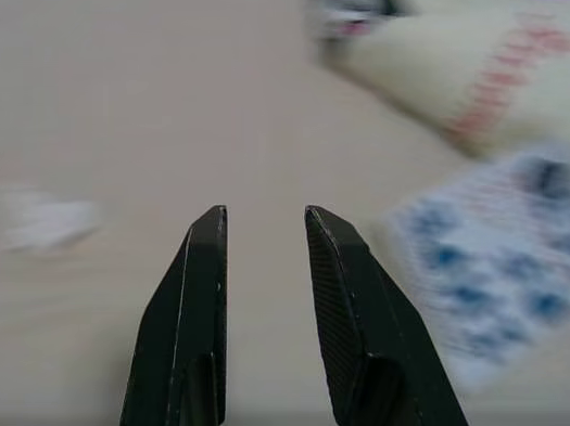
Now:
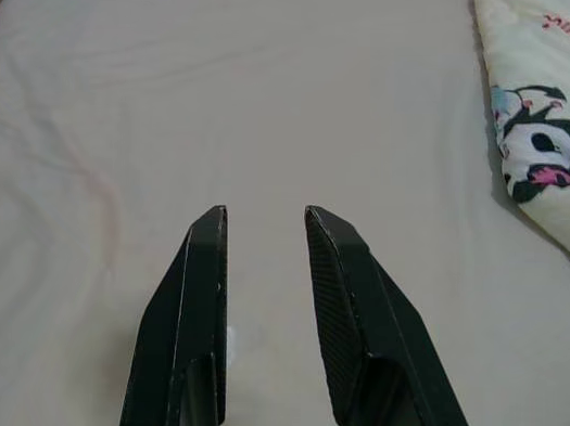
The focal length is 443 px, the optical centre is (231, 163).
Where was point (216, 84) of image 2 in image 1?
[59, 7]
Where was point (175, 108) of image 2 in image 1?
[20, 34]
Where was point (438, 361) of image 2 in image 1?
on the gripper
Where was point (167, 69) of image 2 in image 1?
[10, 2]
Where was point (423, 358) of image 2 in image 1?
on the gripper
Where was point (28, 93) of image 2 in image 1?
out of view
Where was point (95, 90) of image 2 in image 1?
out of view
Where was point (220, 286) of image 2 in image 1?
on the gripper
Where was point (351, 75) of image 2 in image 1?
out of view
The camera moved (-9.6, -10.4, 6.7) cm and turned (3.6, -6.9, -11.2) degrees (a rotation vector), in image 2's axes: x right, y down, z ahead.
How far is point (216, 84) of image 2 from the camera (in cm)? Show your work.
In image 1: (59, 7)
Lens distortion: small
With the camera's turn undone = (59, 7) rotated by (-3.6, 6.9, 11.2) degrees = (149, 19)
Disparity in x = 149 - 216 = -67 px
Pixels from centre = 149 - 231 = -82 px
Depth = (focal length * move right - pixels from centre * move ahead) / disparity = (443 * (-9.6) - (-82) * 6.7) / (-67) = (-4252.8 - (-549.4)) / (-67) = -3703.4 / (-67) = 55.3 cm
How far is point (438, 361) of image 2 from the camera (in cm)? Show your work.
In image 1: it moves with the camera, so can't triangulate
Depth ≈ 6.7 cm
